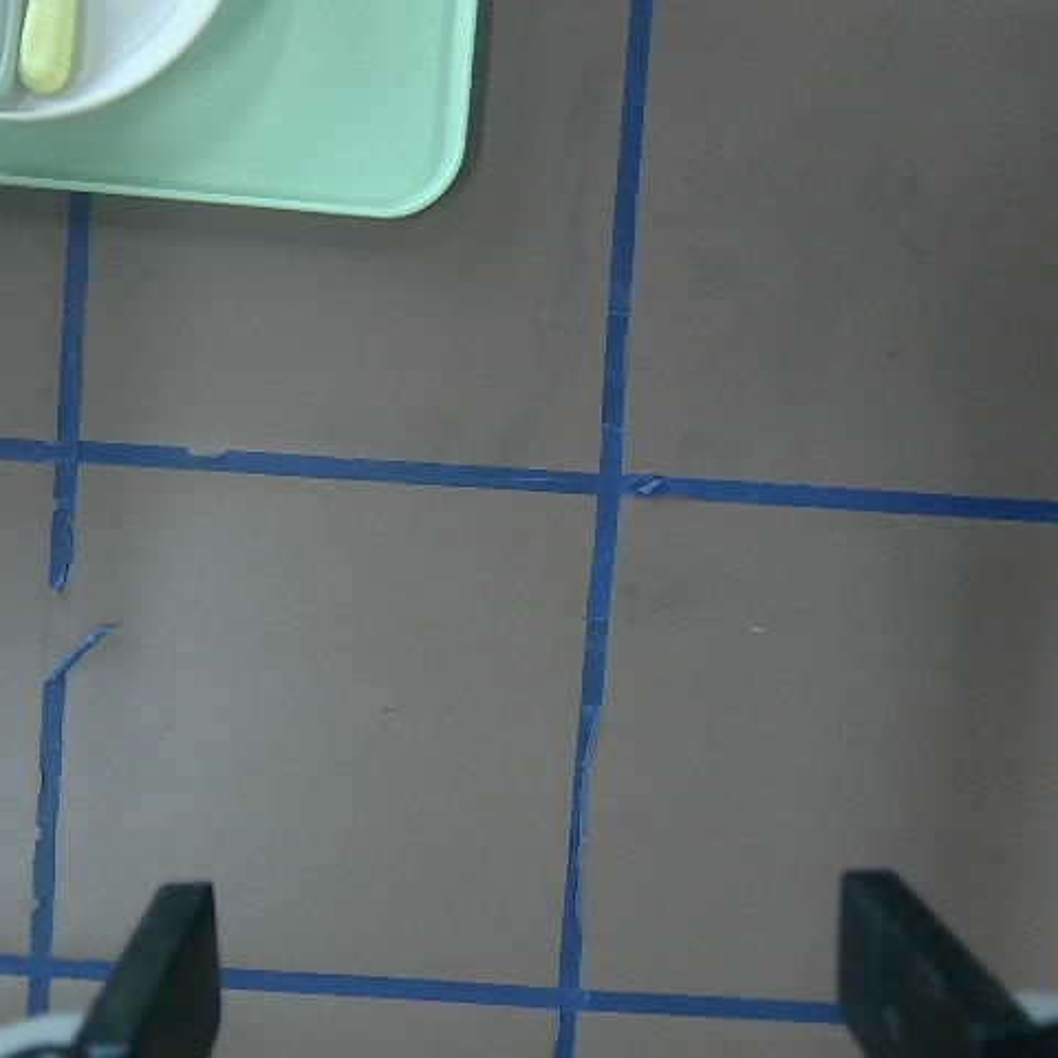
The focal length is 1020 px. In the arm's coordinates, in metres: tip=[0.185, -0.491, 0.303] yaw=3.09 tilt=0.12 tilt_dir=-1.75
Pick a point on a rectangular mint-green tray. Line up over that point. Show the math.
Rectangular mint-green tray: pixel (305, 104)
Spot straight below the gripper: (468, 671)
Error right in the picture ≈ -0.068 m
Error up in the picture ≈ 0.253 m
Picture right, in the arm's axes = (cos(yaw), sin(yaw)) = (cos(3.09), sin(3.09)) = (-0.999, 0.052)
Picture up, in the arm's axes = (-sin(yaw), cos(yaw)) = (-0.052, -0.999)
Move = error right × picture right + error up × picture up = -0.068 × (-0.999, 0.052) + 0.253 × (-0.052, -0.999) = (0.055, -0.256) m
Goal = tip + move = (0.185, -0.491) + (0.055, -0.256) = (0.240, -0.747) m
Distance to move = √(0.055² + (-0.256)²) = 0.262 m
Already lined up (within 0.02 m)? 0.262 ≥ 0.02, so no
